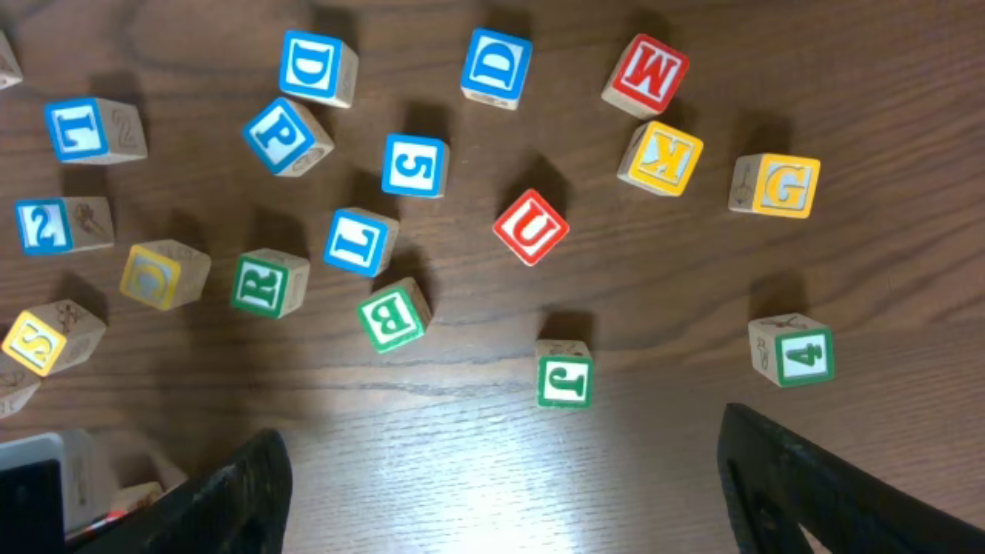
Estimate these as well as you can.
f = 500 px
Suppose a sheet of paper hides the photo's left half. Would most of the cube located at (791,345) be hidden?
no
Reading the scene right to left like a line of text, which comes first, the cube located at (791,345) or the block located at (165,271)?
the cube
